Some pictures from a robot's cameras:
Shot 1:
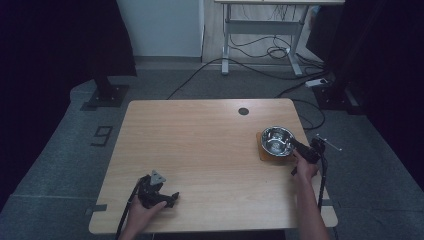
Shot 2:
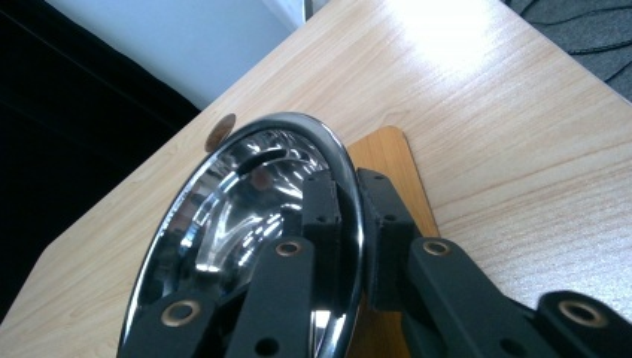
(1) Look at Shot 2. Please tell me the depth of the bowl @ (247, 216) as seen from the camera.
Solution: 18.6 cm from the camera.
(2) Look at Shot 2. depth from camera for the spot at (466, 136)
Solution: Approximately 14.9 cm.
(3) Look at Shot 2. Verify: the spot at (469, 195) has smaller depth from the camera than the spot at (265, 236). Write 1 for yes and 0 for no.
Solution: 1
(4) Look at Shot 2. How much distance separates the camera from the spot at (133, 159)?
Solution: Estimated at 143.7 cm.
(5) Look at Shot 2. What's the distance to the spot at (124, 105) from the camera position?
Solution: It's about 136.2 cm away.
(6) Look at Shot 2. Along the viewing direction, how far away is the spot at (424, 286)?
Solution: The spot at (424, 286) sits about 6.3 cm away.
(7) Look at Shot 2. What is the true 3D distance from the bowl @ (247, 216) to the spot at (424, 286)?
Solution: About 13.6 cm apart.
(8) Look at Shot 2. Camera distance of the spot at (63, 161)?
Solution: I'd say 126.1 cm.
